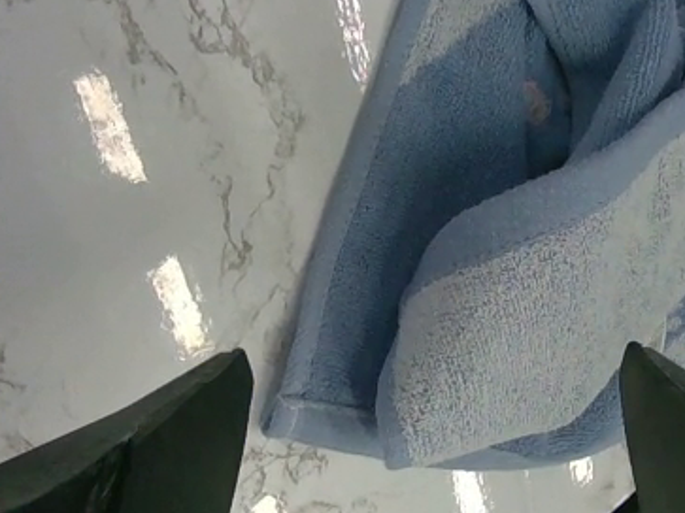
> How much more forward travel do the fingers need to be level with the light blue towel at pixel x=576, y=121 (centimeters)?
12.3 centimeters
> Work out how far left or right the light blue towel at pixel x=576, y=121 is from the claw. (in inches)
right: 1.9 inches
